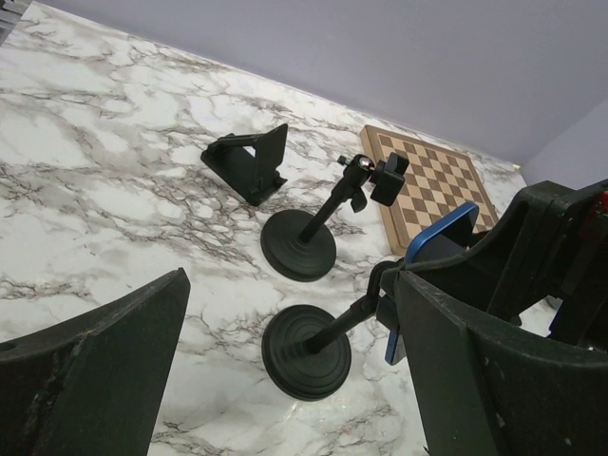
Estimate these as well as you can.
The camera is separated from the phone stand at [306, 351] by 43 centimeters.
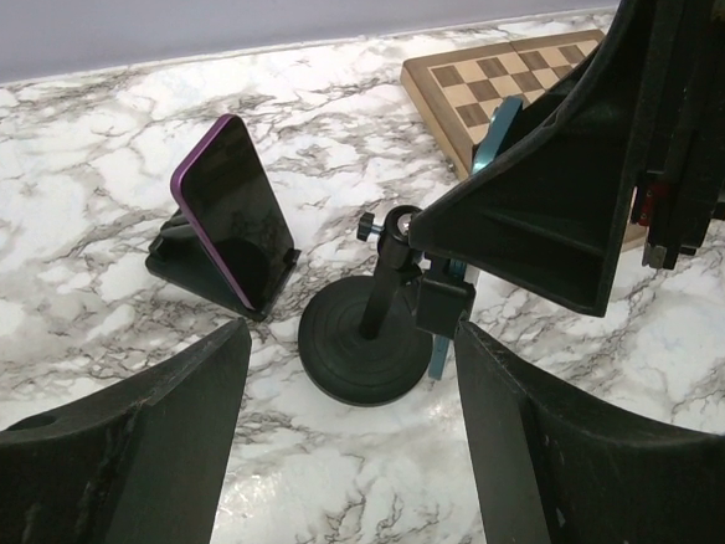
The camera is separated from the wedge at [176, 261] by 41 centimeters.
